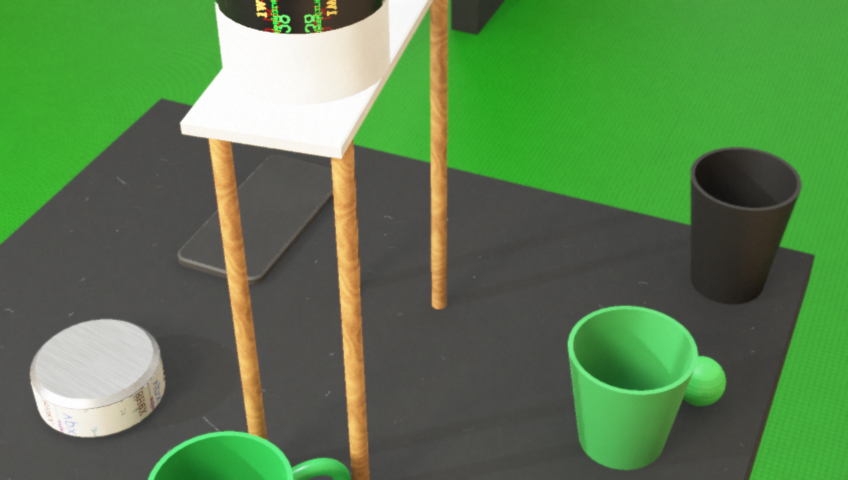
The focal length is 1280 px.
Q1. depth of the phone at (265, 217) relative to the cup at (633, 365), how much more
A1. 18 centimeters

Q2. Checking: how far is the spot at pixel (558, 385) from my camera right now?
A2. 88 centimeters

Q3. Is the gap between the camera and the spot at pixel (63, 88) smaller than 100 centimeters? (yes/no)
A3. no

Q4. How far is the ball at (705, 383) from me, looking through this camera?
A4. 84 centimeters

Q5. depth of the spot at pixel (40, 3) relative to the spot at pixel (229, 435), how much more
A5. 234 centimeters

